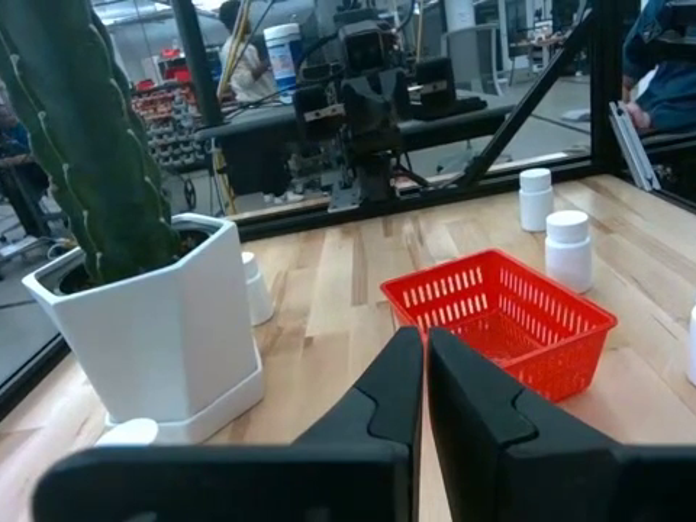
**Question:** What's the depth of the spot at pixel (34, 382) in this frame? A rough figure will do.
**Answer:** 48 cm from the camera.

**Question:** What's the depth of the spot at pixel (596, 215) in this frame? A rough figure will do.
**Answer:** 57 cm from the camera.

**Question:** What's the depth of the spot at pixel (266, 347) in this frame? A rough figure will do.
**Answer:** 47 cm from the camera.

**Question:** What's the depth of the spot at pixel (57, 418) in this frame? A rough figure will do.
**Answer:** 42 cm from the camera.

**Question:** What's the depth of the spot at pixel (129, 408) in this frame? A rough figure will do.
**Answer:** 33 cm from the camera.

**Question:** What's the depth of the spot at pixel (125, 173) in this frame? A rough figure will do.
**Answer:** 31 cm from the camera.

